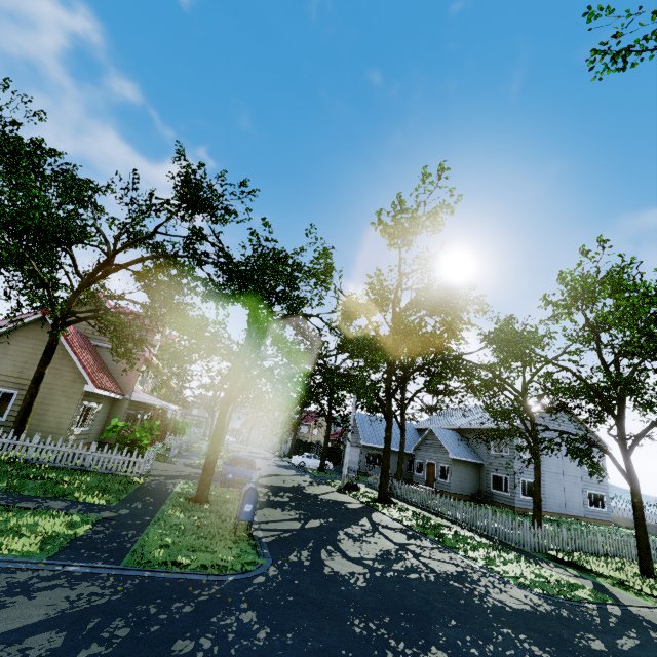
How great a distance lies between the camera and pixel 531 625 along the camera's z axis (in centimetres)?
677

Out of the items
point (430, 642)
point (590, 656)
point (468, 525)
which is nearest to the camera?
point (430, 642)

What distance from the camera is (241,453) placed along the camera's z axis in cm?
4100

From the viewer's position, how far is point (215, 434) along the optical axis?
40.0 feet

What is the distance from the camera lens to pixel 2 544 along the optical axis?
6.10 metres

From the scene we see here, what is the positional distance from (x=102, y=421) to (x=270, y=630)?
796 inches

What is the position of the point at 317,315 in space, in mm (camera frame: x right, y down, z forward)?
(-524, -624, 15977)

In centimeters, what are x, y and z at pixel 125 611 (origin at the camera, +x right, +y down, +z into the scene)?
(-300, 418, 486)

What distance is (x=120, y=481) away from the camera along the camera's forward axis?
1220cm

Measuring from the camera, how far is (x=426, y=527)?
14305mm

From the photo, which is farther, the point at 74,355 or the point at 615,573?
the point at 74,355

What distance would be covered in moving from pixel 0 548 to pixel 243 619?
4.67 metres

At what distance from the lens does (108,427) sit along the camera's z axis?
46.2 feet

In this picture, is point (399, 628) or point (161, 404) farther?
point (161, 404)

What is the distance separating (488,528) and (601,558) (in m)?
4.20

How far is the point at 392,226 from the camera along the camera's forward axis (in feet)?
46.8

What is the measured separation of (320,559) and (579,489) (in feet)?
96.6

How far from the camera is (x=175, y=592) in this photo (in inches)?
221

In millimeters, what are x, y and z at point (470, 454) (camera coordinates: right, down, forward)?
(12836, 11353, 29656)

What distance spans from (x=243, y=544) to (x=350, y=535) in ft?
14.6

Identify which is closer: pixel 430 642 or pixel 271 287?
pixel 430 642

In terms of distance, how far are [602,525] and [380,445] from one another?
62.0ft

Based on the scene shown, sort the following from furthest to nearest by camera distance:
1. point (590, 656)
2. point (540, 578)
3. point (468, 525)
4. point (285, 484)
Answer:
point (285, 484)
point (468, 525)
point (540, 578)
point (590, 656)
